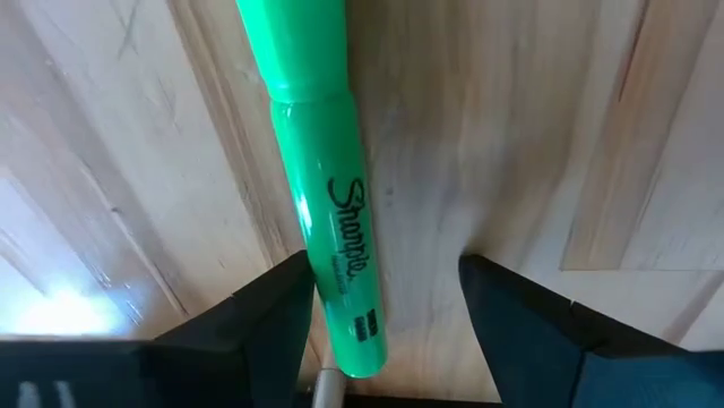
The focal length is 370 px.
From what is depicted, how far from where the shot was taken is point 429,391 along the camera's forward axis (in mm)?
151

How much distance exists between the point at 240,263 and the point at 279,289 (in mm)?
36

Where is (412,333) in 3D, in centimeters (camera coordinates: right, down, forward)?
(1.6, 4.3, 12.6)

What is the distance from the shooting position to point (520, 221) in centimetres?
9.1

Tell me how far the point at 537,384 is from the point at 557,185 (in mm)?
43

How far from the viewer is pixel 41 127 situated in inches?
3.25

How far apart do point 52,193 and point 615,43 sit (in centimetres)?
13.4

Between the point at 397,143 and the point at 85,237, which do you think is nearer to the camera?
the point at 397,143

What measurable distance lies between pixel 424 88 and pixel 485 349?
0.067 meters

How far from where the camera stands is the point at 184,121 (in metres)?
0.079

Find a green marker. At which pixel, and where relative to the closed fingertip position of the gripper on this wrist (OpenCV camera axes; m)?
(322, 194), offset (-0.019, -0.022, -0.032)

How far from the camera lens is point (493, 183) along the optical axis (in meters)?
0.085

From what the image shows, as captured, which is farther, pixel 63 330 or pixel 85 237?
pixel 63 330

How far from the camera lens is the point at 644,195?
0.273 ft

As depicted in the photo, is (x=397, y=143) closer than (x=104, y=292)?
Yes

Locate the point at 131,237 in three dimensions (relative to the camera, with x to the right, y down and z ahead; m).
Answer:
(-0.066, 0.009, 0.104)

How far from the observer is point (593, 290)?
4.08 inches

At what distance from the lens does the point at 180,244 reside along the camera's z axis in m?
0.104
